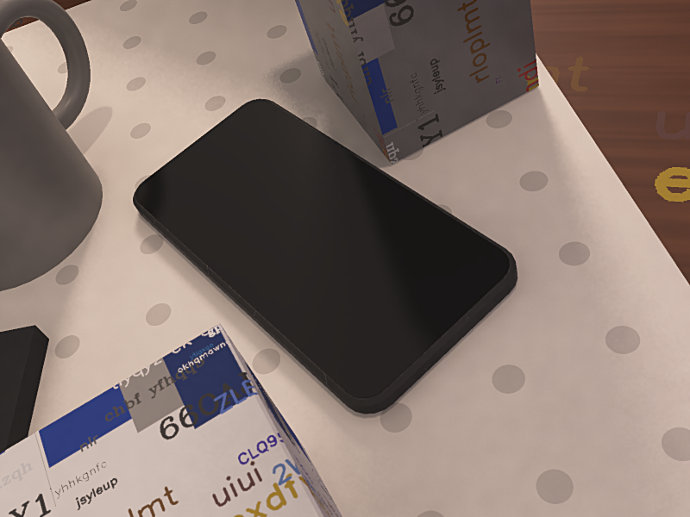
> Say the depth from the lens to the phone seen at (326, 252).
approximately 29.5cm
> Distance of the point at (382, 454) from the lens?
approximately 25.0cm
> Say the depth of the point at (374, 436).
approximately 25.5cm
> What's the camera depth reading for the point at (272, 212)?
approximately 31.4cm
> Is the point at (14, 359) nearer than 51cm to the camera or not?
yes
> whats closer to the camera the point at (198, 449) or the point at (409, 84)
the point at (198, 449)
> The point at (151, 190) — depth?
approximately 34.0cm
